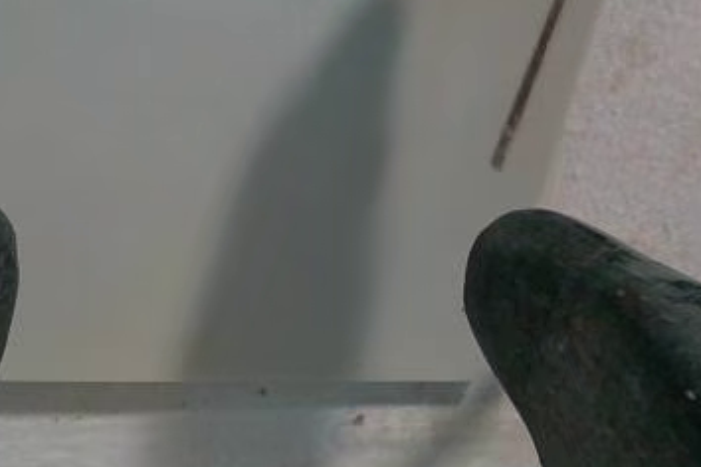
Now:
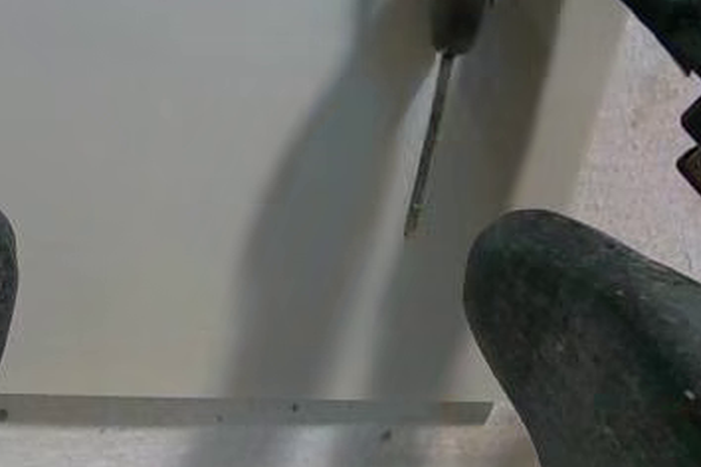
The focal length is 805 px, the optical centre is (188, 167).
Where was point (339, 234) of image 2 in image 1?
[308, 207]
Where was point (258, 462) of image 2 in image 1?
[224, 450]
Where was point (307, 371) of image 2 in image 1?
[275, 353]
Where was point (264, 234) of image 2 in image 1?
[227, 207]
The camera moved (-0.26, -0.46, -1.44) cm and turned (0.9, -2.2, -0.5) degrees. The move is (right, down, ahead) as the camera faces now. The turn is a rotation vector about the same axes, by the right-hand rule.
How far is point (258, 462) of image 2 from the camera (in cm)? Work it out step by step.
In image 1: (224, 450)
Lens distortion: small
Without the rotation = (224, 450) rotated by (-0.9, 2.2, 0.5) degrees = (253, 465)
Disparity in x = 253 − 258 = -5 px, too small to triangulate
Depth ≈ 22.5 cm
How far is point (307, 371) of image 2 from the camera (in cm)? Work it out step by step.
In image 1: (275, 353)
Lens distortion: small
Without the rotation = (275, 353) rotated by (-0.9, 2.2, 0.5) degrees = (305, 368)
Disparity in y = 368 − 371 = -3 px, too small to triangulate
Depth ≈ 22.5 cm
